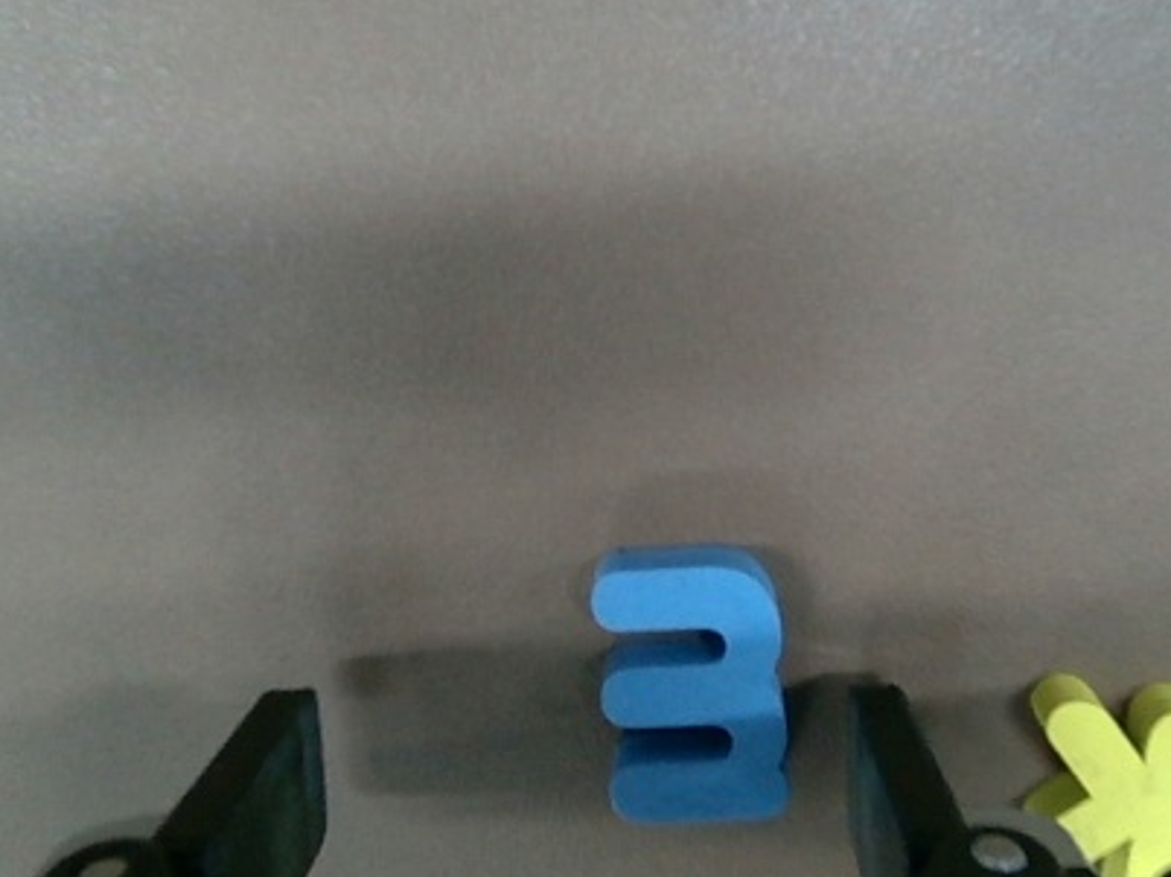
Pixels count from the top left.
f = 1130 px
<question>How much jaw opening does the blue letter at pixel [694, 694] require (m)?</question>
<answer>It's about 0.023m across.</answer>
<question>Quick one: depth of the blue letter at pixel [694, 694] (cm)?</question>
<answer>That's 14.7cm.</answer>
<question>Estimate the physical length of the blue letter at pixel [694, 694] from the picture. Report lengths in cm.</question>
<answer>That's around 3.7cm.</answer>
